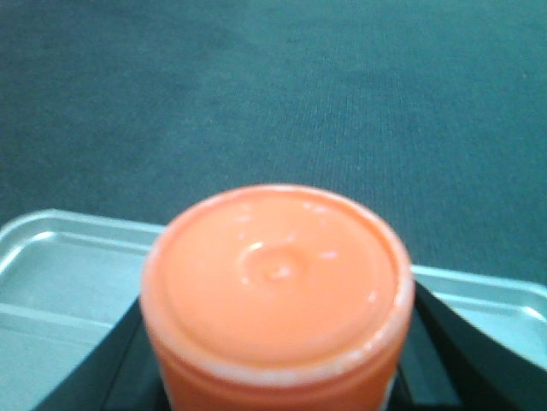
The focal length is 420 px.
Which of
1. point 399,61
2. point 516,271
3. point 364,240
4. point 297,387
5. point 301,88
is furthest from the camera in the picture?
point 399,61

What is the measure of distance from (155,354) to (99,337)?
8.1 centimetres

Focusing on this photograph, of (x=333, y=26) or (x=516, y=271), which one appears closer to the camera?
(x=516, y=271)

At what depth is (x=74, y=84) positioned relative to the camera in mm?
303

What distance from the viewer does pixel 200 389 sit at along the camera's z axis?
0.214ft

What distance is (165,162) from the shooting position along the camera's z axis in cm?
23.4

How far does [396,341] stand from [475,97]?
29.5 centimetres

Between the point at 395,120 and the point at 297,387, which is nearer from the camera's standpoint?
the point at 297,387

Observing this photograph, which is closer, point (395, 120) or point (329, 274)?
point (329, 274)

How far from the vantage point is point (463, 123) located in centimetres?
28.4

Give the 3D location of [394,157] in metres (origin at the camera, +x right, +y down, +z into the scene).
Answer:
(0.070, -0.020, 0.248)

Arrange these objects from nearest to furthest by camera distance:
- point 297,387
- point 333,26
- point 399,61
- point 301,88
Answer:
point 297,387, point 301,88, point 399,61, point 333,26

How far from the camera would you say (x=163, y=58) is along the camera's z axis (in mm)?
348

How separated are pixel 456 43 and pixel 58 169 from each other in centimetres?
36.7

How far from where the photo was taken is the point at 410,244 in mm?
193

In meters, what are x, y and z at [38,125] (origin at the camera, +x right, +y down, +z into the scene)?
(-0.142, -0.040, 0.257)

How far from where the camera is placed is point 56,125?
0.847ft

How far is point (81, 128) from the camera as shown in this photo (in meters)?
0.26

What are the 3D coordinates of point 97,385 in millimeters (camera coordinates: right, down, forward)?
(-29, 32, 71)

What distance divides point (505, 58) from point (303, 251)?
384 mm

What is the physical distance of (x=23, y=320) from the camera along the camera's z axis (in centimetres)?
15.0

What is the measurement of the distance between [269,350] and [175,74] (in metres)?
0.29

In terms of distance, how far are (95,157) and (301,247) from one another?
185 mm
